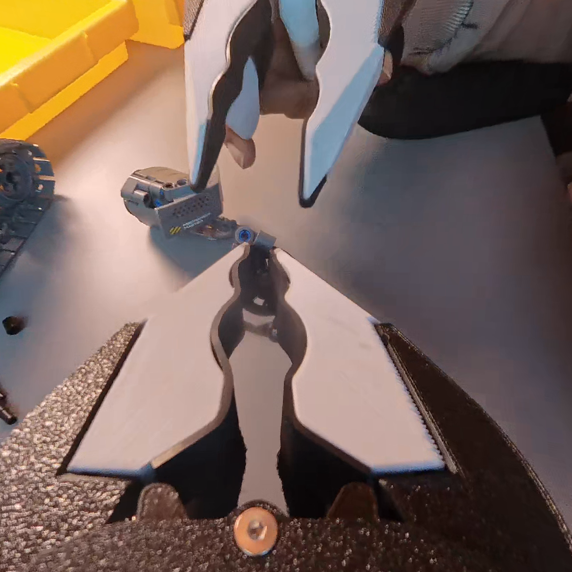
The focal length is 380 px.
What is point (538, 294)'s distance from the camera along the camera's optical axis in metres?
0.224

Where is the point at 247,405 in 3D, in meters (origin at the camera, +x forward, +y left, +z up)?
(0.188, 0.020, -0.060)

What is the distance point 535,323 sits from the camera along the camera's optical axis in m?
0.214

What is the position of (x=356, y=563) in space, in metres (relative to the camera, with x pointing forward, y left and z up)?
(0.049, -0.009, -0.036)

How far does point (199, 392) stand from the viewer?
0.077 meters

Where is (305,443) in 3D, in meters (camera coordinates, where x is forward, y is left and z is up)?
(0.070, -0.003, -0.029)

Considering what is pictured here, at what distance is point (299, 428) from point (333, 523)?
0.065 feet

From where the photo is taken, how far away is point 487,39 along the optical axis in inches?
10.62

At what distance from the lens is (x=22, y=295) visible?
0.735 feet

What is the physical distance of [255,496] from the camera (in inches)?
6.54

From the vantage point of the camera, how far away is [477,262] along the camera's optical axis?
236 millimetres

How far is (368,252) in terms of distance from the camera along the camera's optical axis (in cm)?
24.1

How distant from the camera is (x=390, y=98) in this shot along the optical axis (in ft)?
0.960
